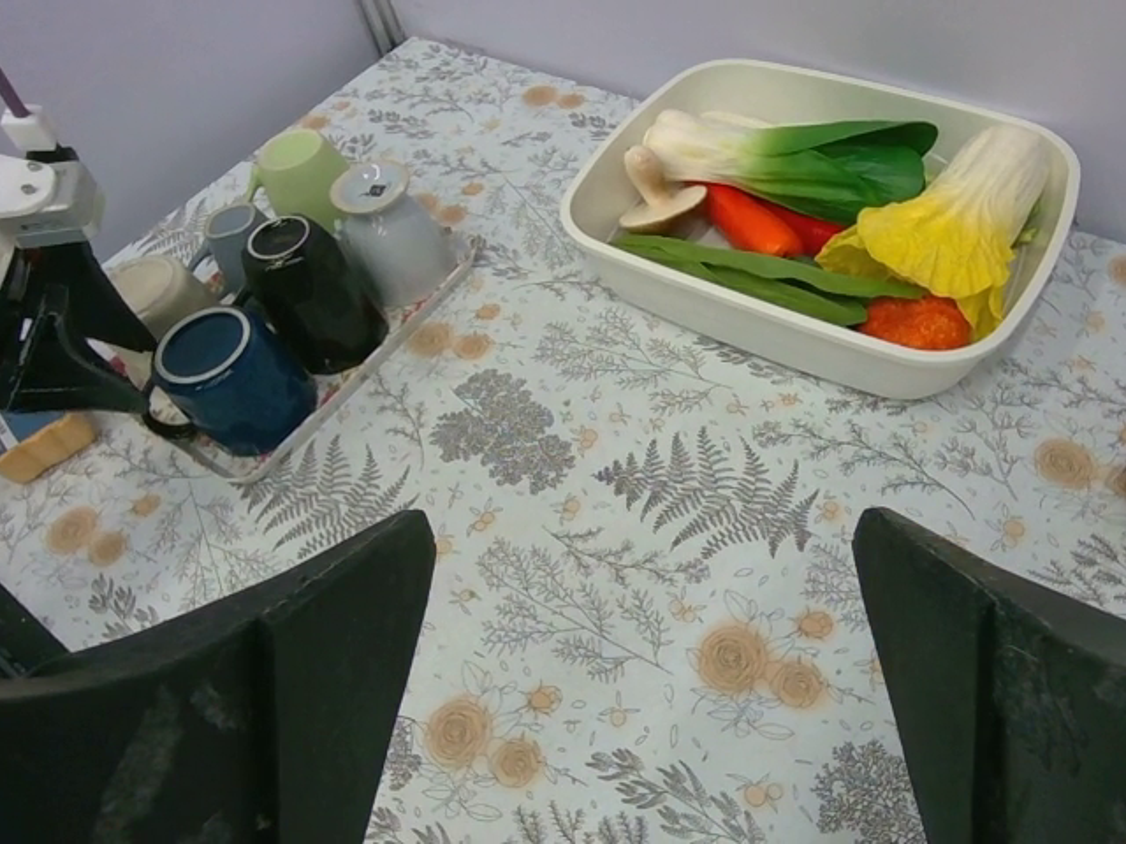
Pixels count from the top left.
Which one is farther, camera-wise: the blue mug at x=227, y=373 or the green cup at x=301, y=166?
green cup
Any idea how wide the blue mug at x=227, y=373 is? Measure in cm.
11.1
